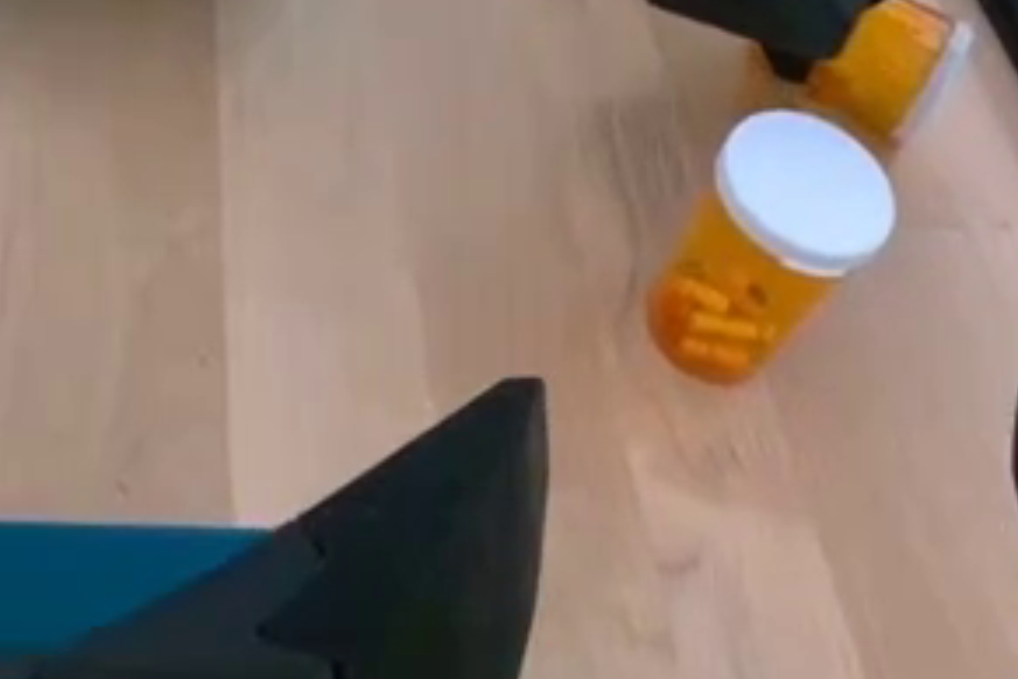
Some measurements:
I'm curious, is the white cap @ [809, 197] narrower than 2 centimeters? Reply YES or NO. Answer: NO.
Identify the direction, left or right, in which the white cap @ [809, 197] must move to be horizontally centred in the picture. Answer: left
